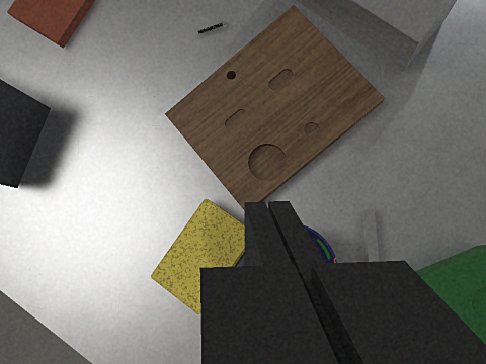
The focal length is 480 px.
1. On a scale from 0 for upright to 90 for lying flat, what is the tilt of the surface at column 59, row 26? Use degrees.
90°
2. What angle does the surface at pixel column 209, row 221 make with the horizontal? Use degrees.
0°
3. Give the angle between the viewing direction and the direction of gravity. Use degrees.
11°
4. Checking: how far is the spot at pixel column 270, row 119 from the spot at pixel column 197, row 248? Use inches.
6 in
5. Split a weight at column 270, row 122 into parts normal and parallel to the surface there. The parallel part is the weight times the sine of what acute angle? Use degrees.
0°
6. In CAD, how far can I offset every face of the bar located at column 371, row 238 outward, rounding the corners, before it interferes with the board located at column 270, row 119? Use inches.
3 in
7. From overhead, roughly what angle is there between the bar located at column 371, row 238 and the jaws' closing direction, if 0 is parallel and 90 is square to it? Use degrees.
89°
